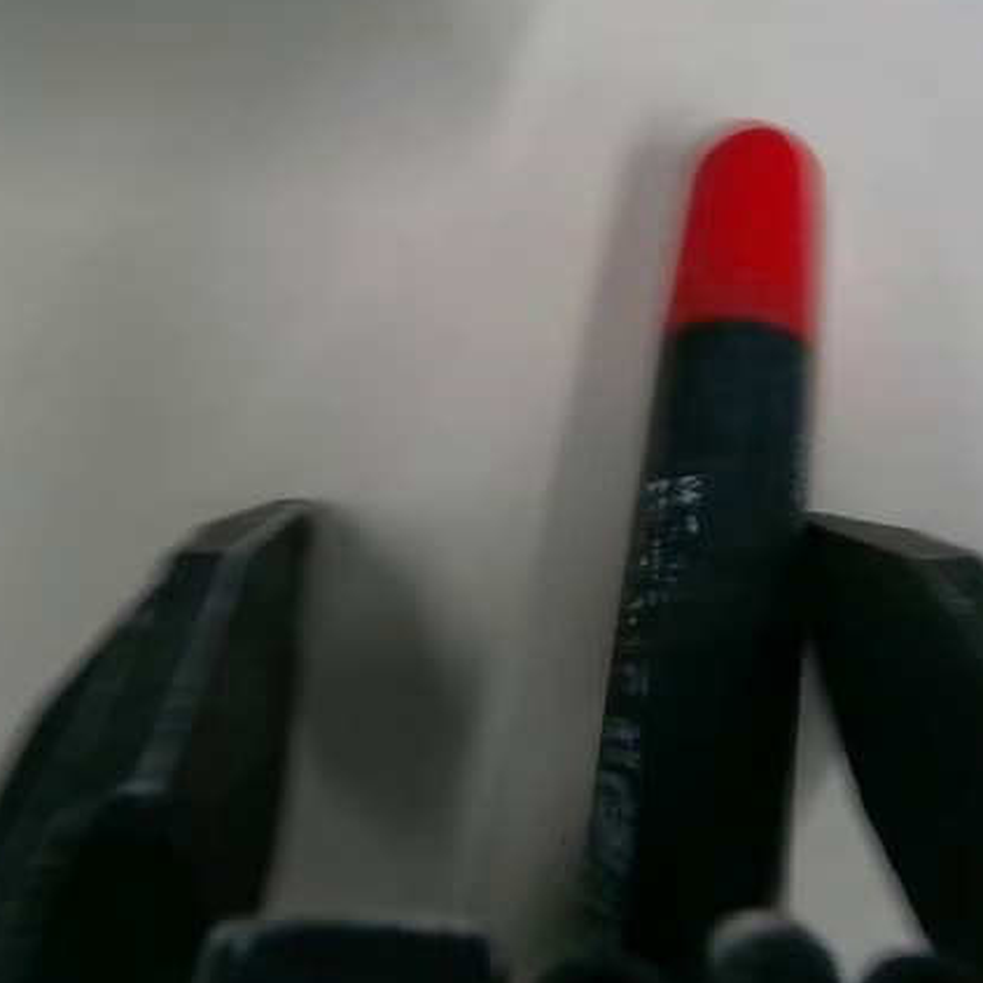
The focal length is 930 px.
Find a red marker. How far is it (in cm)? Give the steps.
Position in the image: (739, 479)
Opposite edges: (632, 544), (798, 569)
Span in pixels = √((798 − 632)² + (569 − 544)²) = 168 px
Physical span ≈ 1.6 cm
Distance = focal length × physical span / span in pixels = 930 × 1.6 / 168 = 8.9 cm
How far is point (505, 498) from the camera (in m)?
0.108
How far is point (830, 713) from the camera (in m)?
0.090
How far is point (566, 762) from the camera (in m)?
0.096
